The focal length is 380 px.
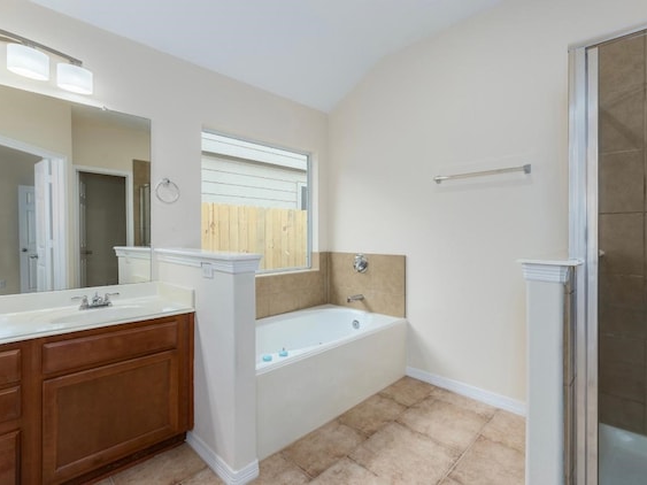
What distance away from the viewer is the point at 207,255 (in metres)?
1.98

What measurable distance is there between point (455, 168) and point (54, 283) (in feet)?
8.62

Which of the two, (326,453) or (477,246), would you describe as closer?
(326,453)

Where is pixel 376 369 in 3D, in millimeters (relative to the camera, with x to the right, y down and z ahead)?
(393, 934, 2801)

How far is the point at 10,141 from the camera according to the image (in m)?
2.08

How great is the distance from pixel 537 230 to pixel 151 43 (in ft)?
8.93

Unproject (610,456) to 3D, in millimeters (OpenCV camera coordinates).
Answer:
(1328, 989, 1715)

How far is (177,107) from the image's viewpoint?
2642 mm

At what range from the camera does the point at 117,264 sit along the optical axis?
7.97ft

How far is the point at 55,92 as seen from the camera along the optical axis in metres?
2.20

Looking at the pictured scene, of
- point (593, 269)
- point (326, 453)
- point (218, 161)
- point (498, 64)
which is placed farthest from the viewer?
point (218, 161)

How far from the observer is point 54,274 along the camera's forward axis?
2197 millimetres

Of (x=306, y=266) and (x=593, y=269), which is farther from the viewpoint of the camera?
(x=306, y=266)

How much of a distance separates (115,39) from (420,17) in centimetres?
201

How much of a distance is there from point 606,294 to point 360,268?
190 centimetres

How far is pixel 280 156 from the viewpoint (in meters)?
3.48

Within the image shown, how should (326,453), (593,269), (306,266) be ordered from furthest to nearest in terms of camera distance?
(306,266) → (326,453) → (593,269)

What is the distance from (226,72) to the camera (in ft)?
9.42

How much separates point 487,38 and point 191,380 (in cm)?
287

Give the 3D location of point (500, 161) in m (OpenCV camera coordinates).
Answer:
(1.19, -0.54, 2.51)

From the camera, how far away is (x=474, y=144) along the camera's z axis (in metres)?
2.64

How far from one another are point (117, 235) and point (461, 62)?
2.60 m

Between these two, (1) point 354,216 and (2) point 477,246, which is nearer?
(2) point 477,246
